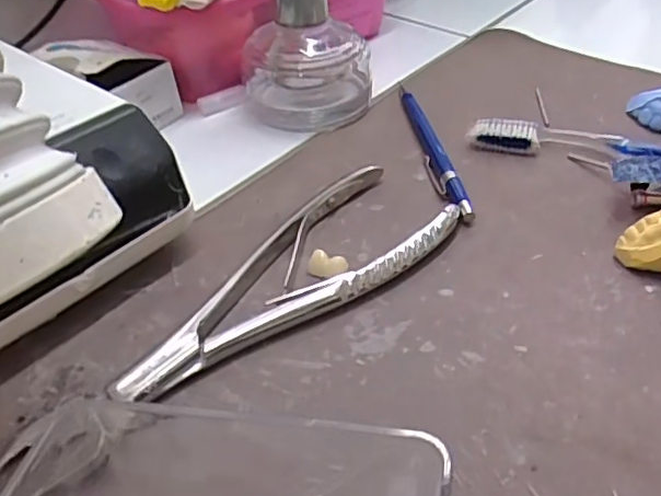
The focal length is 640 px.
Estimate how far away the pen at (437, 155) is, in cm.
34.5
